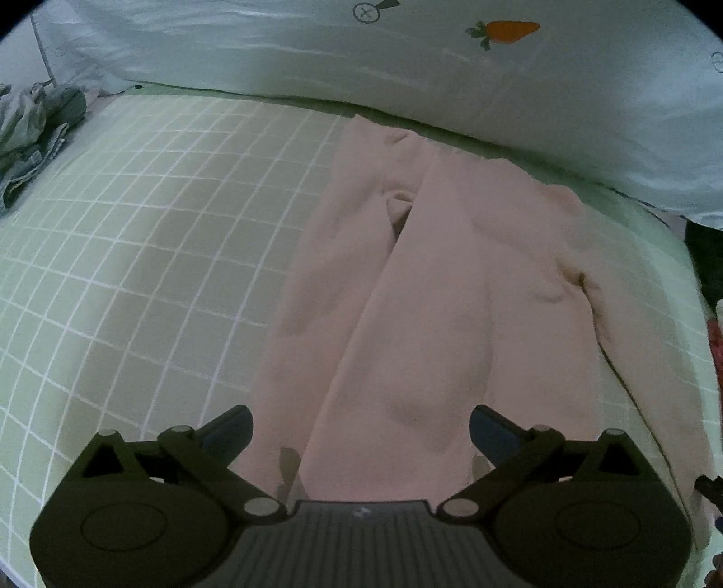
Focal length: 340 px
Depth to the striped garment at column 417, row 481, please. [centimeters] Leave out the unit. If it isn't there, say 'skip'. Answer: skip
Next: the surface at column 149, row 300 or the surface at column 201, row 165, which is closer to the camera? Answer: surface at column 149, row 300
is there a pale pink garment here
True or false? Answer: true
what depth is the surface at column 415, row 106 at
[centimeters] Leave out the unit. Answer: 34.3
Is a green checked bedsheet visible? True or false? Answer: true
